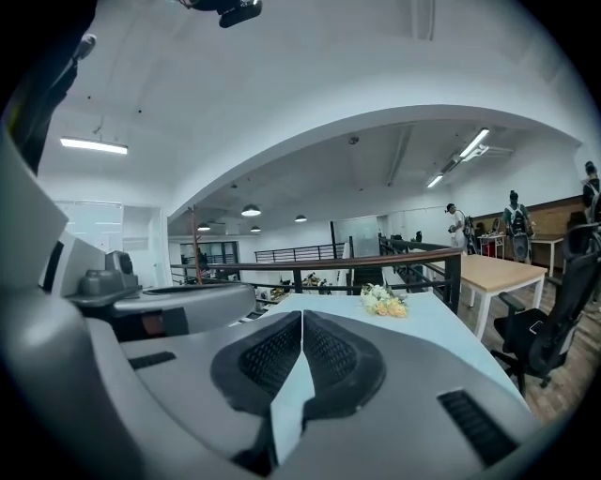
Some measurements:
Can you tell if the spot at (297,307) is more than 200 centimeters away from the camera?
no
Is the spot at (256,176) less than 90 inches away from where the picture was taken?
no
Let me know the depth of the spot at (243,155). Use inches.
55.9 inches
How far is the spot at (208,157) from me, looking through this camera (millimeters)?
1800 millimeters
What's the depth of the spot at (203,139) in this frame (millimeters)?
1910 millimeters
